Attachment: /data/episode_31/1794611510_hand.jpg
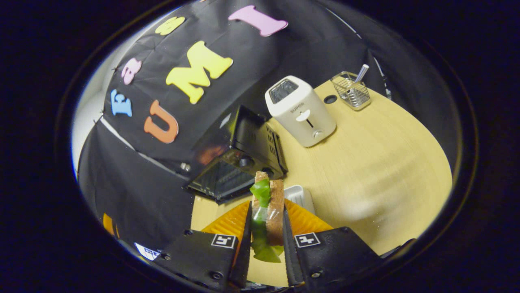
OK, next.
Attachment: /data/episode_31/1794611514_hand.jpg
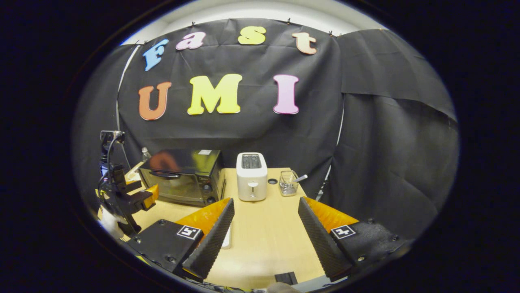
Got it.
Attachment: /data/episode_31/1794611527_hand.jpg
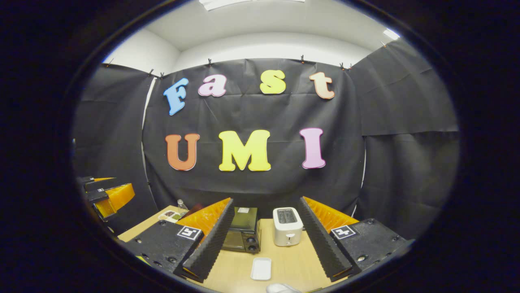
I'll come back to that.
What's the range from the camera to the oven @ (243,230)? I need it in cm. 41.5
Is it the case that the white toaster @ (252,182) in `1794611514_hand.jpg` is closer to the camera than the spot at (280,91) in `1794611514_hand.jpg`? yes
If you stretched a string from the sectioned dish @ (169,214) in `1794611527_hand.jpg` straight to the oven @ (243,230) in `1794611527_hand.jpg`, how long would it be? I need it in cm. 60.7
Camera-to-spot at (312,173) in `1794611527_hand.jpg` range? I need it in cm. 82.2
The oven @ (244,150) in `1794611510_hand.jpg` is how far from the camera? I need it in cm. 27.5
